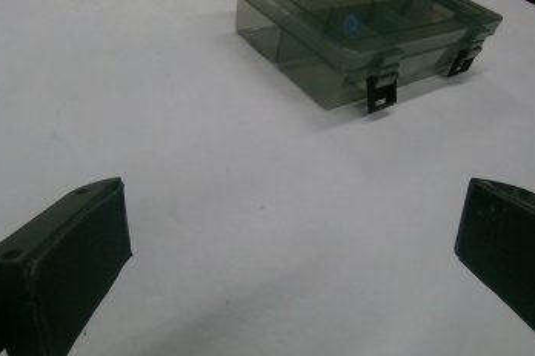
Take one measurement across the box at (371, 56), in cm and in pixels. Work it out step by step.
True size ≈ 18.3 cm
Edges: (265, 56), (475, 56)
Size in the image = 475 − 265 = 210 px
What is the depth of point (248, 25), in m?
0.276
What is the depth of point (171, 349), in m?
0.127
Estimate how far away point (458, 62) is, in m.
0.286
